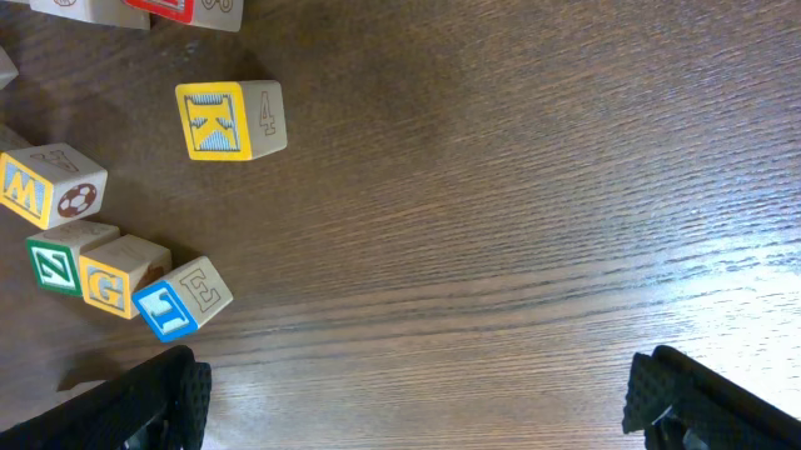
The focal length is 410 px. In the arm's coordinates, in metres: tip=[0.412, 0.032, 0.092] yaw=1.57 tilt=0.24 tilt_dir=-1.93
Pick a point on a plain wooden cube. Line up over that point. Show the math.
Plain wooden cube: at (51, 179)
Spot straight below the gripper: (447, 229)
Offset right in the image ≈ -0.188 m
Offset up in the image ≈ 0.018 m
Image right, in the arm's axes = (cos(yaw), sin(yaw)) = (cos(1.57), sin(1.57)) = (0.001, 1.000)
Image up, in the arm's axes = (-sin(yaw), cos(yaw)) = (-1.000, 0.001)
Move = offset right × image right + offset up × image up = -0.188 × (0.001, 1.000) + 0.018 × (-1.000, 0.001) = (-0.018, -0.188) m
Goal = tip + move = (0.412, 0.032) + (-0.018, -0.188) = (0.394, -0.156) m
Distance to move = √((-0.018)² + (-0.188)²) = 0.189 m
Already lined up (within 0.02 m)? 0.189 ≥ 0.02, so no
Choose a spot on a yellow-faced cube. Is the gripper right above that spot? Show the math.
Yellow-faced cube: at (232, 111)
Spot straight below the gripper: (447, 229)
Offset right in the image ≈ -0.082 m
Offset up in the image ≈ 0.052 m
Image right, in the arm's axes = (cos(yaw), sin(yaw)) = (cos(1.57), sin(1.57)) = (0.001, 1.000)
Image up, in the arm's axes = (-sin(yaw), cos(yaw)) = (-1.000, 0.001)
Move = offset right × image right + offset up × image up = -0.082 × (0.001, 1.000) + 0.052 × (-1.000, 0.001) = (-0.052, -0.082) m
Goal = tip + move = (0.412, 0.032) + (-0.052, -0.082) = (0.360, -0.050) m
Distance to move = √((-0.052)² + (-0.082)²) = 0.097 m
Lined up (within 0.02 m)? 0.097 ≥ 0.02, so no
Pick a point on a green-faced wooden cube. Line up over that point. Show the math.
Green-faced wooden cube: at (56, 245)
Spot straight below the gripper: (447, 229)
Offset right in the image ≈ -0.197 m
Offset up in the image ≈ -0.017 m
Image right, in the arm's axes = (cos(yaw), sin(yaw)) = (cos(1.57), sin(1.57)) = (0.001, 1.000)
Image up, in the arm's axes = (-sin(yaw), cos(yaw)) = (-1.000, 0.001)
Move = offset right × image right + offset up × image up = -0.197 × (0.001, 1.000) + (-0.017) × (-1.000, 0.001) = (0.017, -0.197) m
Goal = tip + move = (0.412, 0.032) + (0.017, -0.197) = (0.429, -0.165) m
Distance to move = √(0.017² + (-0.197)²) = 0.198 m
Already lined up (within 0.02 m)? 0.198 ≥ 0.02, so no
